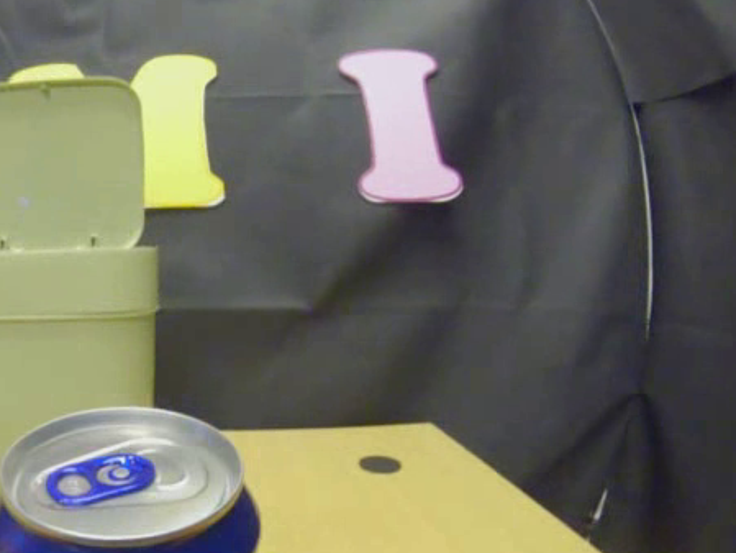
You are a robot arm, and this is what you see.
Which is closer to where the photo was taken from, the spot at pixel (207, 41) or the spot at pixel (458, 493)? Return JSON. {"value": "spot at pixel (458, 493)"}
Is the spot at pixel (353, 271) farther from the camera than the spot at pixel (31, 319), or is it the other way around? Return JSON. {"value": "spot at pixel (353, 271)"}
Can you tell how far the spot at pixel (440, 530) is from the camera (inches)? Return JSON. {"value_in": 18.5}
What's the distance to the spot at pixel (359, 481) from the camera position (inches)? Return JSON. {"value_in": 22.9}
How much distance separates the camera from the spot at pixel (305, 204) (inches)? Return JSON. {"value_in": 31.4}
